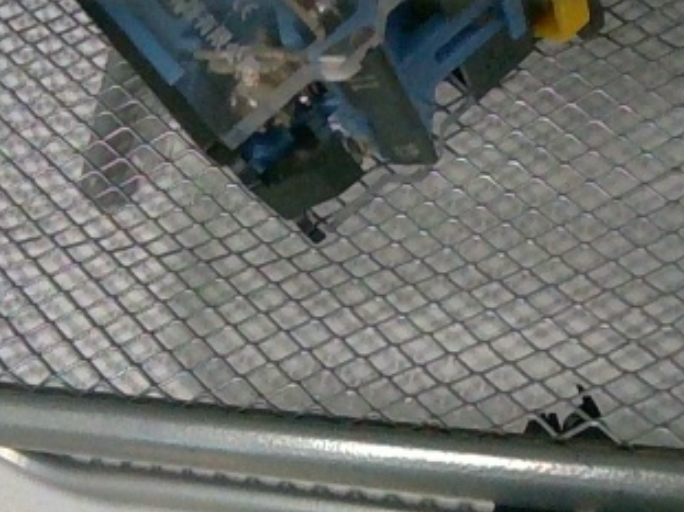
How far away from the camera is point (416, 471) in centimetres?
8.6

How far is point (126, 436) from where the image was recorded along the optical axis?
9.5 cm

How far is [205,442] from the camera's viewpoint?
92 mm

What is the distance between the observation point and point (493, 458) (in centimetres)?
8.5

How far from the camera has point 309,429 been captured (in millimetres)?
90

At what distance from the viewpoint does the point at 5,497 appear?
201 millimetres

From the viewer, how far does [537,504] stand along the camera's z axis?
3.13 inches

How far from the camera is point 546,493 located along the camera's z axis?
0.080 meters
